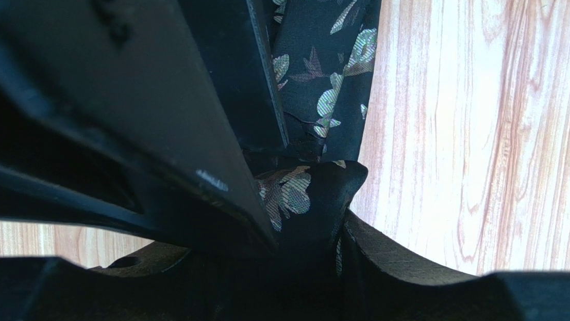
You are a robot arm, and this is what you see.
Prompt: Find the real distance, not the image one, between the surface at x=514, y=85 and the surface at x=262, y=303. Roughly is fine.
Response: about 14cm

Prompt: Length of the straight line joining the surface at x=102, y=317 and the surface at x=518, y=25? Roughly is fine.
Response: about 18cm

Prompt: Distance of the surface at x=102, y=317 from the lens? Roughly is fine.
Response: about 5cm

Prompt: What distance separates the surface at x=518, y=25 from the camera? Roughly is fine.
Response: about 14cm

Prompt: If I'm looking through this camera, how far away is the surface at x=415, y=267? Roughly is fine.
Response: about 7cm

Prompt: What's the range from the camera to the surface at x=542, y=92? Roughly is fine.
Response: about 15cm

Prompt: Tell me which of the surface at x=514, y=85 and the surface at x=262, y=303 sits nearer to the lens.
Response: the surface at x=262, y=303

